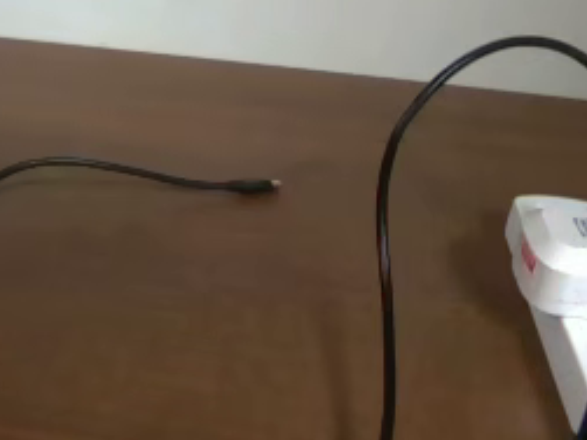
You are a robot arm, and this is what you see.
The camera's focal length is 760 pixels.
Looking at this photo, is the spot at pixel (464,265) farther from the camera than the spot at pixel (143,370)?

yes

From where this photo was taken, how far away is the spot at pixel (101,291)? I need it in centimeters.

37.0 cm

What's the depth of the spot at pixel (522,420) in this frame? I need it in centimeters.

34.1 cm

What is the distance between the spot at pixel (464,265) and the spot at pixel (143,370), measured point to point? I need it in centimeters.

18.7 cm

